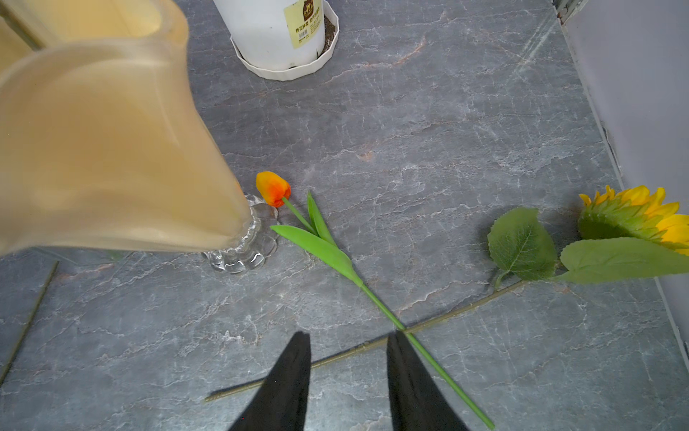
- Seen from in front of a backlit sign showing this photo, does the orange tulip located at <273, 187> appear to the right or left of the yellow sunflower located at <630, 213>?
- left
- To bring the yellow sunflower located at <630, 213> to the middle of the view, should the viewport pan right or left?
- right
